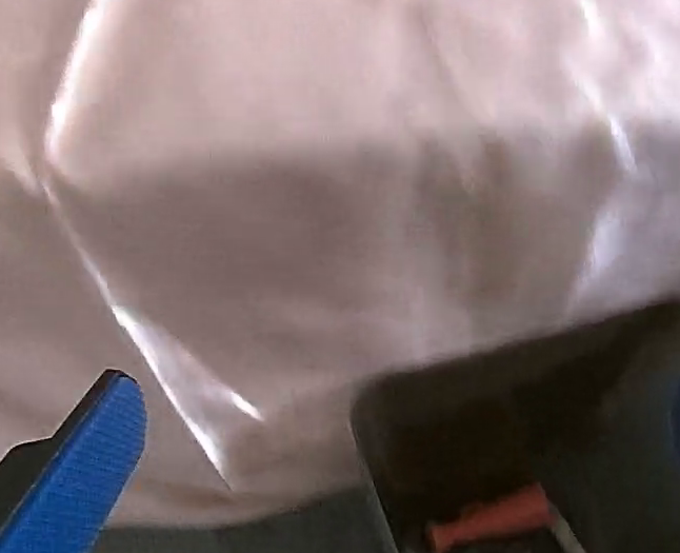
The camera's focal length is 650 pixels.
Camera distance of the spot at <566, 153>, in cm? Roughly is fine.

17 centimeters

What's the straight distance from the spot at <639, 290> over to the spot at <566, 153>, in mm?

122 millimeters

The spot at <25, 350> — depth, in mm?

215 millimeters

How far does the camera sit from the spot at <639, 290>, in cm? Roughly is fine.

26 centimeters

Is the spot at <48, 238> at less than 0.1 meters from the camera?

nope

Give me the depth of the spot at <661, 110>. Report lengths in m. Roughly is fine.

0.16 meters

